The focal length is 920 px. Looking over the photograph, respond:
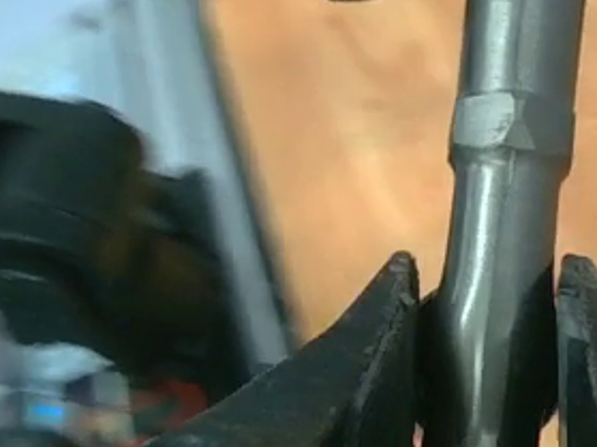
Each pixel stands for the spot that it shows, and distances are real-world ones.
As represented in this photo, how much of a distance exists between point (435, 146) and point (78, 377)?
217 millimetres

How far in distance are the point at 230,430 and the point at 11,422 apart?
0.477 meters

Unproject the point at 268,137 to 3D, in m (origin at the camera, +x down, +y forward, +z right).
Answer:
(-0.051, 0.561, -0.015)

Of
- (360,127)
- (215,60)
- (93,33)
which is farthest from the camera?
(93,33)

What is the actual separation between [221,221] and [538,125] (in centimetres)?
40.8

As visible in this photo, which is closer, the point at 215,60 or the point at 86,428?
the point at 86,428

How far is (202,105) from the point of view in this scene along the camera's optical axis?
23.75 inches

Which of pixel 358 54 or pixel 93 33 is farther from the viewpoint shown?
pixel 93 33

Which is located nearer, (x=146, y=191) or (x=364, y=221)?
(x=146, y=191)

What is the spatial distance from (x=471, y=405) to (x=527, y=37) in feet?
0.179

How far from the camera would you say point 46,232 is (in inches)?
14.68

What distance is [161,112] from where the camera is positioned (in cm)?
62.4

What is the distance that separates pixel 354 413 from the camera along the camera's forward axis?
0.087 metres

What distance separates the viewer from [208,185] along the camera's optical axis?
21.83 inches

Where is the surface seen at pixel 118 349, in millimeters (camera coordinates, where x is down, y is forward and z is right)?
(54, 438, -74)

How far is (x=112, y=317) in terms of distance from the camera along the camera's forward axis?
0.412 m

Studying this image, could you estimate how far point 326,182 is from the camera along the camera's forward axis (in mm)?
514

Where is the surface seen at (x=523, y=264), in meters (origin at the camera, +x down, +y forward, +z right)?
(0.006, 0.128, 0.032)

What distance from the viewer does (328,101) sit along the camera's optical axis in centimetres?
55.0

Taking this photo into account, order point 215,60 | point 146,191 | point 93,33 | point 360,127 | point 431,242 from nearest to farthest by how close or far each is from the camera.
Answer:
1. point 146,191
2. point 431,242
3. point 360,127
4. point 215,60
5. point 93,33

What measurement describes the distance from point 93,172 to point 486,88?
0.899 ft

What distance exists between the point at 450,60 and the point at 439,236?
0.383 ft

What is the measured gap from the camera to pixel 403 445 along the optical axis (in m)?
0.109
